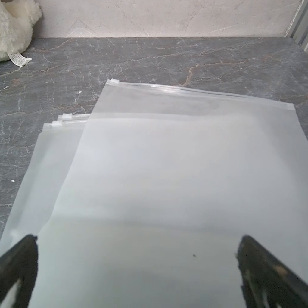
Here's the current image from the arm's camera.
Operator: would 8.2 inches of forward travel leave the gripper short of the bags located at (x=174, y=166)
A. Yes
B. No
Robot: B.
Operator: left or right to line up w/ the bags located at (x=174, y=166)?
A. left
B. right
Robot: B.
